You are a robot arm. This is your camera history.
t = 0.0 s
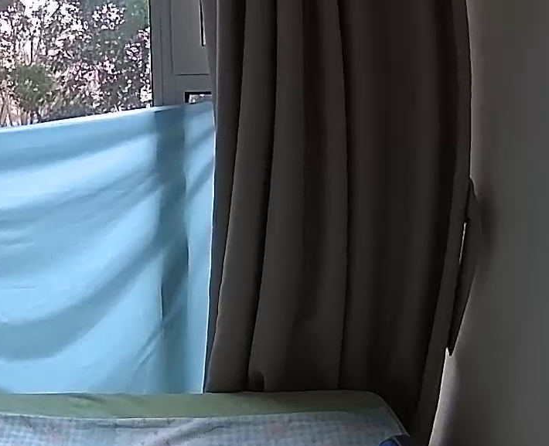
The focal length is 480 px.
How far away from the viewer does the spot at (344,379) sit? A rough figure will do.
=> 1099 millimeters
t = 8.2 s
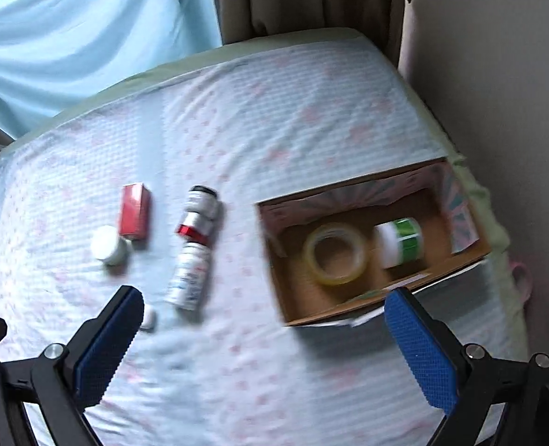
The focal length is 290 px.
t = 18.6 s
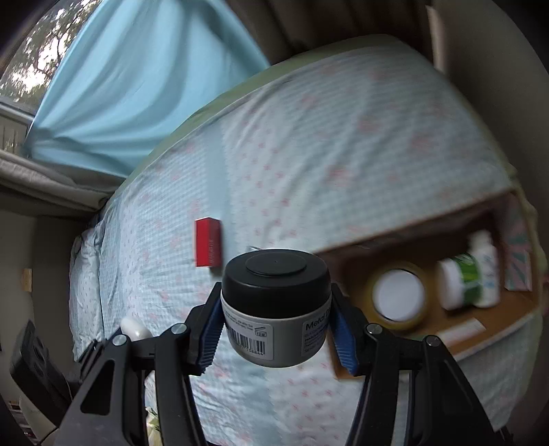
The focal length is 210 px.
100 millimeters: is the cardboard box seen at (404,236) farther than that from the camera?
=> Yes
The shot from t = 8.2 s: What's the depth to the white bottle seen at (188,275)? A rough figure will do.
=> 433 millimeters
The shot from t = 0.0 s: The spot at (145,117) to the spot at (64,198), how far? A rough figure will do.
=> 279 millimeters
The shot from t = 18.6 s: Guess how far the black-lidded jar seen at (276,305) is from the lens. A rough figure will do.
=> 78 millimeters
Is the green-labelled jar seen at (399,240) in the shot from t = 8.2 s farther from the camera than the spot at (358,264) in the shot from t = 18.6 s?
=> Yes
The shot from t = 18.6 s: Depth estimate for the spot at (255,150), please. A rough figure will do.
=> 442 millimeters
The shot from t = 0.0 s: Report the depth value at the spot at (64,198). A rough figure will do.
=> 1073 millimeters
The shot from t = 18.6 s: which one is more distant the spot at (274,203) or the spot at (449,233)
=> The spot at (274,203)
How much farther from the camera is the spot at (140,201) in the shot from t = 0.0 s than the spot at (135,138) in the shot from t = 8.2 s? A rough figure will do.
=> 516 millimeters
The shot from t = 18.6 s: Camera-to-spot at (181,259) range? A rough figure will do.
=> 500 millimeters
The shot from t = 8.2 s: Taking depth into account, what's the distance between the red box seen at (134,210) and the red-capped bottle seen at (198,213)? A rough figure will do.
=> 133 millimeters
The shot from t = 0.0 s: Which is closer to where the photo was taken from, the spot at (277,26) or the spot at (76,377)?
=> The spot at (277,26)
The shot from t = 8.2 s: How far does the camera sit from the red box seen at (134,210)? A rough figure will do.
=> 487 millimeters
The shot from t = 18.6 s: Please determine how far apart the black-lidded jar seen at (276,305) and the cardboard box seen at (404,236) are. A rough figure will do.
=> 237 millimeters
